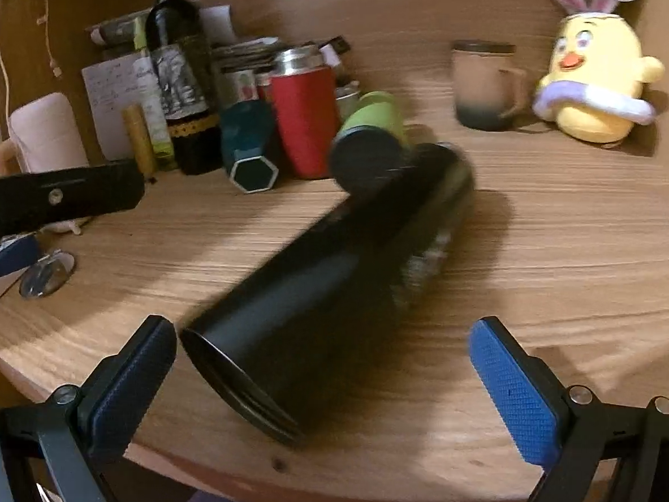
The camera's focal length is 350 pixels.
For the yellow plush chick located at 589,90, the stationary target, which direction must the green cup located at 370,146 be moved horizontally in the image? right
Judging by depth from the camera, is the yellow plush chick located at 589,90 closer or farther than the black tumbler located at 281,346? farther
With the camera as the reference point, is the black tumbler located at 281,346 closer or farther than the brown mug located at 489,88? closer
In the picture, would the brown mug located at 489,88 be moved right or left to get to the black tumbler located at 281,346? left
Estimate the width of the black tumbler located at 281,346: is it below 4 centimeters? no
